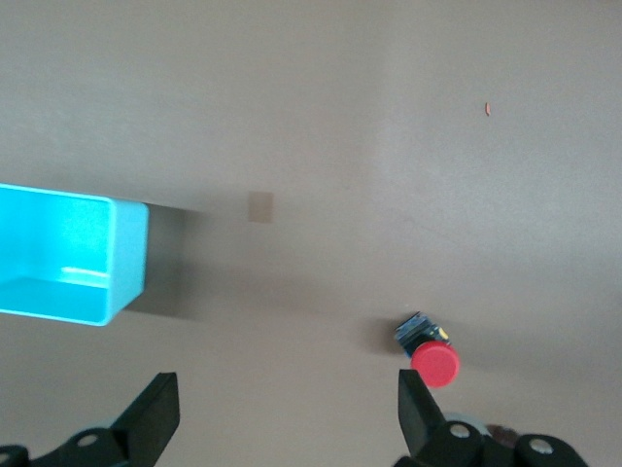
Determine whether the surface at (535, 281) is positioned farther from the camera than the red button seen at (433, 362).
Yes
In this image, is the blue tray seen at (69, 256) over 60 centimeters away from the camera?
No
Please give distance of the surface at (536, 399) from the blue tray seen at (69, 256).
49 centimeters
